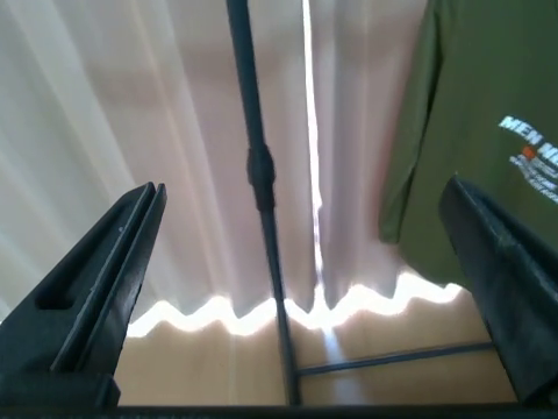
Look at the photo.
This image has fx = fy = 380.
How much farther from the camera is the surface at <180, 283> than the surface at <303, 26>? (Unit: centimetres) A rough figure will do. ~48 cm
Tell me how far into the scene the surface at <459, 341> sits, measured from the camera. (Unit: centimetres) A rough figure will do. ~105 cm
Is the surface at <519, 55> farther from the camera than the surface at <199, 361>, or is it the other way around? the surface at <199, 361>
How far is the surface at <100, 19> from me, looking through this camera? (Unit: centimetres) A rough figure will do. ~53 cm
What distance is the surface at <6, 91> from the camera at? (Unit: centimetres) A rough figure will do. ~60 cm
I want to know how far the surface at <180, 283> is from the surface at <199, 361>. (Unit: centimetres) A rough figure will do. ~27 cm
What is the direct line distance between the surface at <459, 341> and the surface at <100, 19>? (Unit: centimetres) A rough figure will do. ~112 cm
